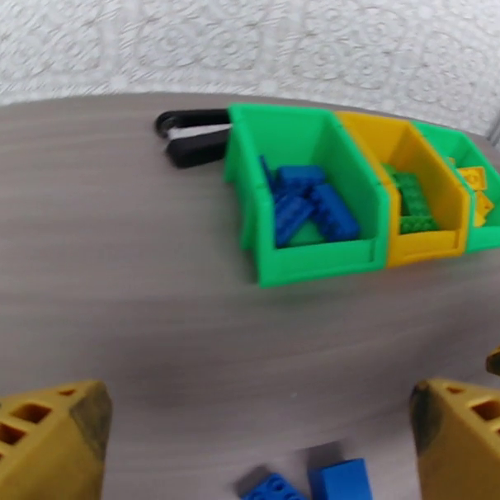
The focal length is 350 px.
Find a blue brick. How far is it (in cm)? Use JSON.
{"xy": [332, 216], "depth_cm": 32.2}
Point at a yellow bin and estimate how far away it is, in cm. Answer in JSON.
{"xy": [387, 140], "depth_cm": 40.8}
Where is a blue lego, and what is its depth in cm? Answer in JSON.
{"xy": [341, 481], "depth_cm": 17.6}
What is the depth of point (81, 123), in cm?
39.6
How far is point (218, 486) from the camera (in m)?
0.188
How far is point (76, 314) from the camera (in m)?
0.245
